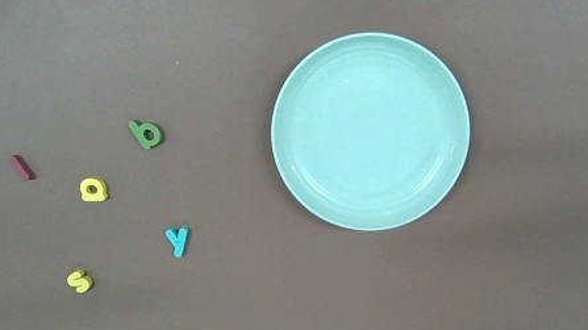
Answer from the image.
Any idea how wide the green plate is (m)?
roughly 0.199 m
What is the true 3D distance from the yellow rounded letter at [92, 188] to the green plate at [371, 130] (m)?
roughly 0.305 m
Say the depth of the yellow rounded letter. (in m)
roughly 0.544 m
